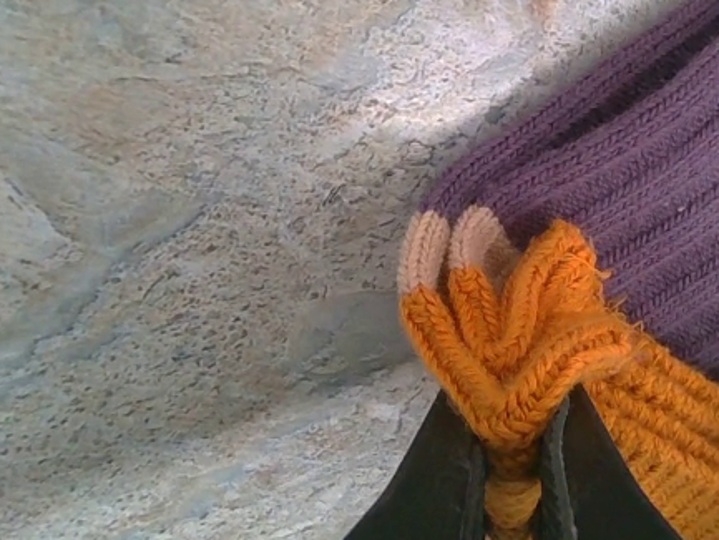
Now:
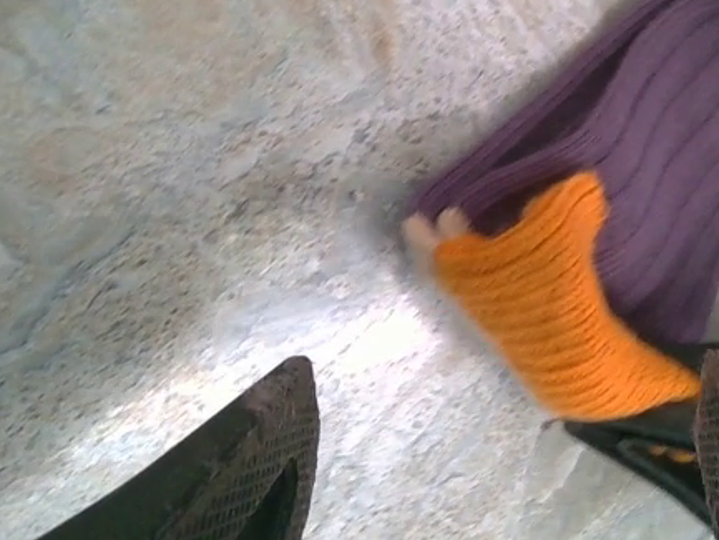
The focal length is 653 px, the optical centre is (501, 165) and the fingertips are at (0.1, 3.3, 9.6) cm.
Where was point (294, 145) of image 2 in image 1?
[411, 120]
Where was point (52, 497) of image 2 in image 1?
[98, 493]
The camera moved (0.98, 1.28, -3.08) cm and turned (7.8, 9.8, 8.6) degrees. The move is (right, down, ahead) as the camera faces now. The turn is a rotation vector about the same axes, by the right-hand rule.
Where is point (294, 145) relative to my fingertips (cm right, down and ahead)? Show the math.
Same point in image 1: (411, 120)
Lens distortion: small
With the camera's turn undone = (411, 120) rotated by (-7.8, -9.8, -8.6) degrees = (294, 232)
Parallax in y = 232 − 145 = 87 px
Pixels from centre = 232 − 165 = 67 px
Depth = (focal length × move down − pixels from centre × move ahead) / parallax = (653 × 1.28 − 67 × (-3.08)) / 87 = (835.84 − (-206.36)) / 87 = 1042.2 / 87 = 12.0 cm
Right of the camera = (x − centre x) × depth / focal length = (294 − 501) × 12.0 / 653 = -3.8 cm
Down from the camera = (y − centre y) × depth / focal length = (145 − 165) × 12.0 / 653 = -0.4 cm
From the fingertips = (right, down, depth) − fingertips = (-3.8, -0.4, 12.0) − (0.1, 3.3, 9.6) = (-3.9, -3.7, 2.4) cm
Would closing now pinch that exact spot? no
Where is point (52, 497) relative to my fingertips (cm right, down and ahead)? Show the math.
Same point in image 1: (98, 493)
Lens distortion: small
With the camera's turn undone = (98, 493) rotated by (-7.8, -9.8, -8.6) degrees = (-51, 752)
Parallax in y = 752 − 497 = 255 px
Pixels from centre = 752 − 165 = 587 px
Depth = (focal length × move down − pixels from centre × move ahead) / parallax = (653 × 1.28 − 587 × (-3.08)) / 255 = (835.84 − (-1807.96)) / 255 = 2643.8 / 255 = 10.4 cm
Right of the camera ≈ -7.3 cm
Down from the camera ≈ 5.4 cm
From the fingertips = (right, down, depth) − fingertips = (-7.3, 5.4, 10.4) − (0.1, 3.3, 9.6) = (-7.4, 2.1, 0.8) cm
Would closing now pinch that exact spot? no
